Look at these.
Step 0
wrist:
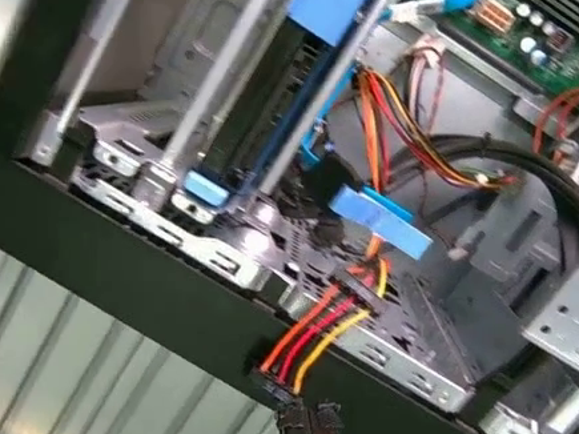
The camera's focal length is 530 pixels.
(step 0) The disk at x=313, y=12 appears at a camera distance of 186 millimetres.
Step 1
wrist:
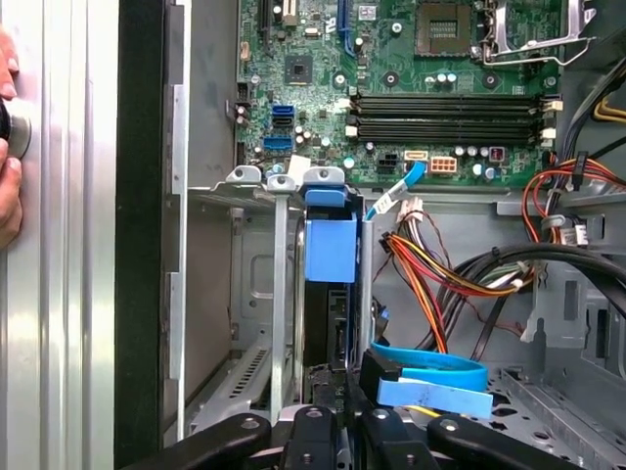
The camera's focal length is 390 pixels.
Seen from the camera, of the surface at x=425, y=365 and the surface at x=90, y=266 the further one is the surface at x=90, y=266.
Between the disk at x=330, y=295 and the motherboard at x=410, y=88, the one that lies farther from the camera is the motherboard.
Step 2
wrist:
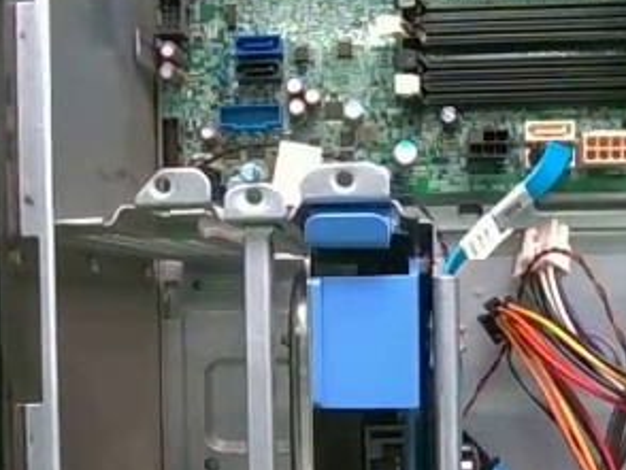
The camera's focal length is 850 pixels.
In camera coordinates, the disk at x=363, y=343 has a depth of 164 millimetres.
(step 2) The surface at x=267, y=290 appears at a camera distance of 170 millimetres.
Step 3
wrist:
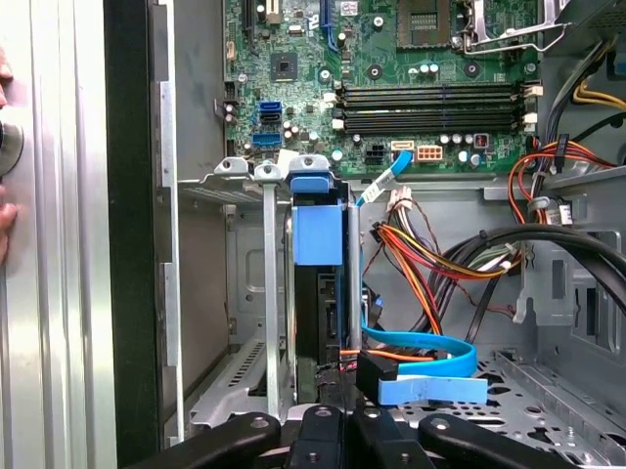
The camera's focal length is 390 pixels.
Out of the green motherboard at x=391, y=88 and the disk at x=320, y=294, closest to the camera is the disk.
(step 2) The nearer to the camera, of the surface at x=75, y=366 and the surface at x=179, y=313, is the surface at x=75, y=366.
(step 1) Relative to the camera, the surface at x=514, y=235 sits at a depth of 304 millimetres.
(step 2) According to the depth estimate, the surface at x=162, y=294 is 323 millimetres from the camera.
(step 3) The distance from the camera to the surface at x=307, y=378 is 174 millimetres.
